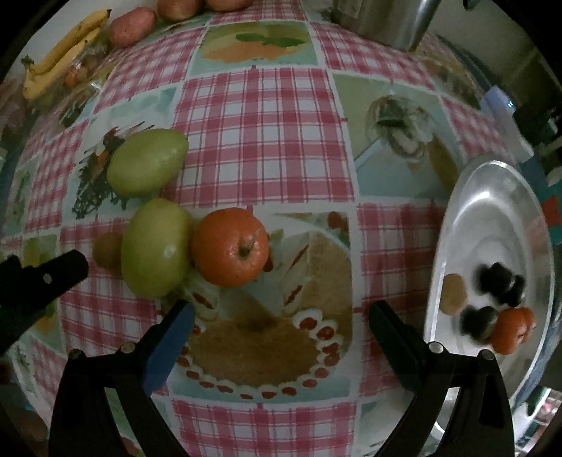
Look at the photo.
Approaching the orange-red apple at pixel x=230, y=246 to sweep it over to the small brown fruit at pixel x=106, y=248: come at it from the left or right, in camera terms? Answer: Right
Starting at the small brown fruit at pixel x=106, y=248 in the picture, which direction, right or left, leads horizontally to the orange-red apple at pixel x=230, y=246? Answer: Right
